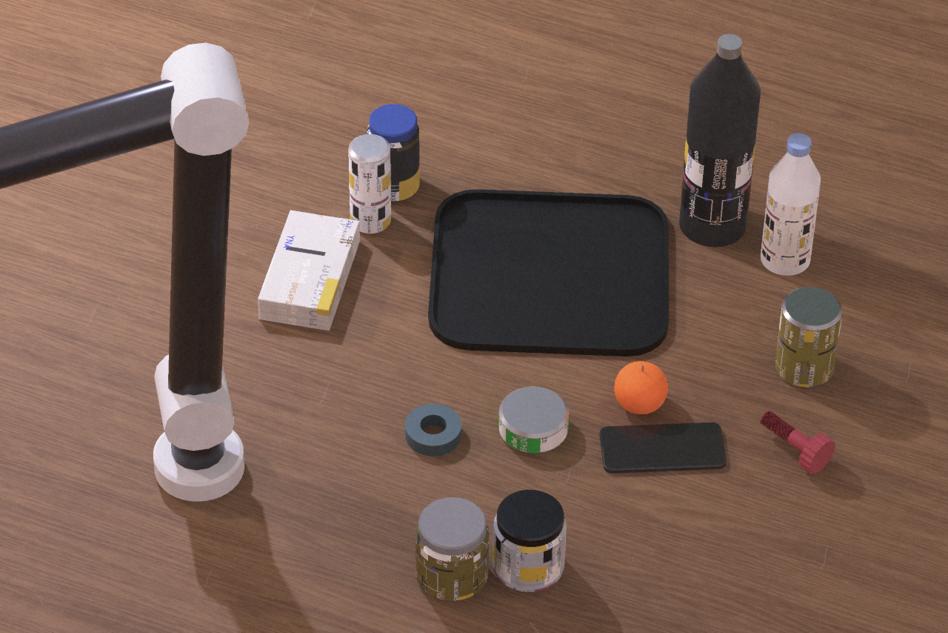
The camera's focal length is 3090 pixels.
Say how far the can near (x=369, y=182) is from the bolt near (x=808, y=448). 0.67 meters
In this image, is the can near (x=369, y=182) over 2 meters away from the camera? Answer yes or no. yes
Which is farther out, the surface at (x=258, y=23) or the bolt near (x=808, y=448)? the surface at (x=258, y=23)
